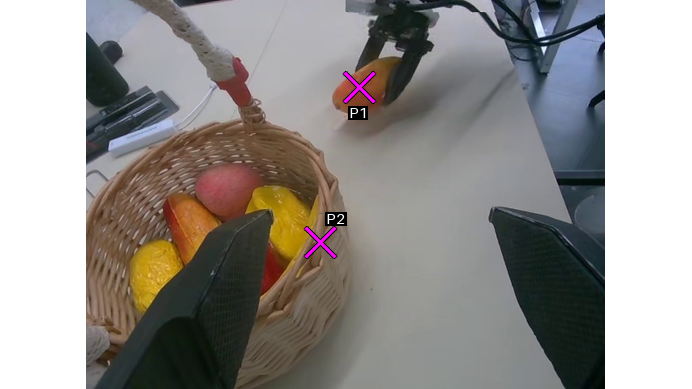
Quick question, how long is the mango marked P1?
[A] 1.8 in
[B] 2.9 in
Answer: [B] 2.9 in
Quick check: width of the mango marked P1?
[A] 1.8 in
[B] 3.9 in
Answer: [A] 1.8 in
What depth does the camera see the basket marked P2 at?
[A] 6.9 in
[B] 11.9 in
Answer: [A] 6.9 in
